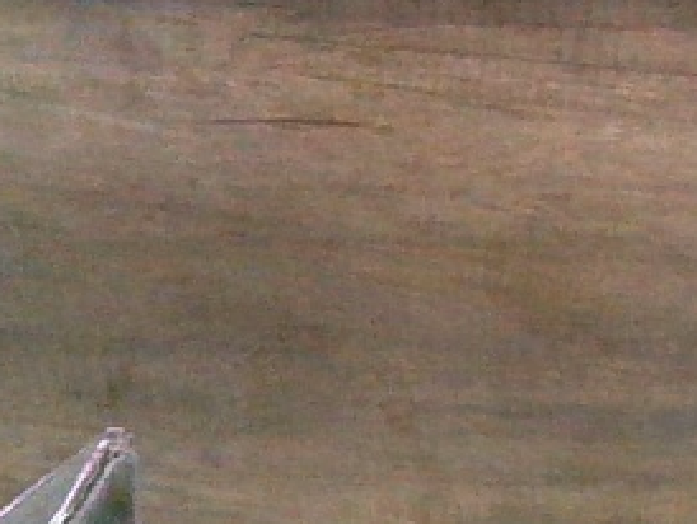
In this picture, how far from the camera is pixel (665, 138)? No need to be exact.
About 40 cm
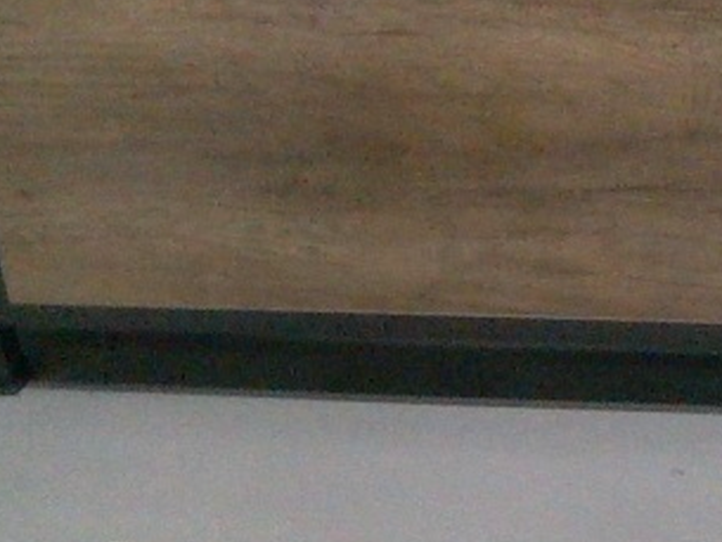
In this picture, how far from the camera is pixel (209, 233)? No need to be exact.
About 101 cm
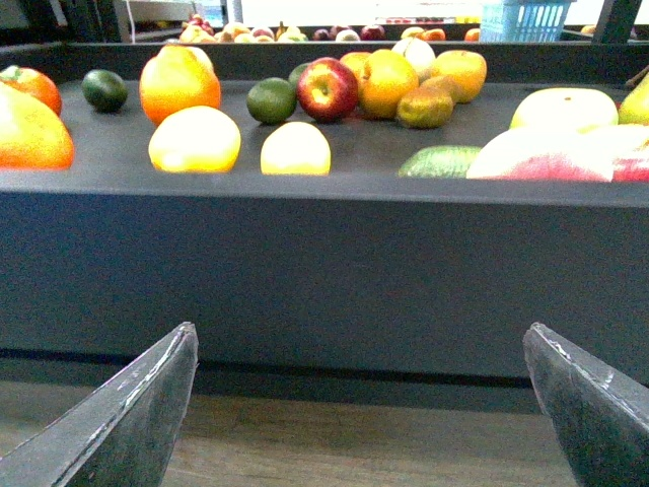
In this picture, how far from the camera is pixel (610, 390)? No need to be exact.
About 7 cm
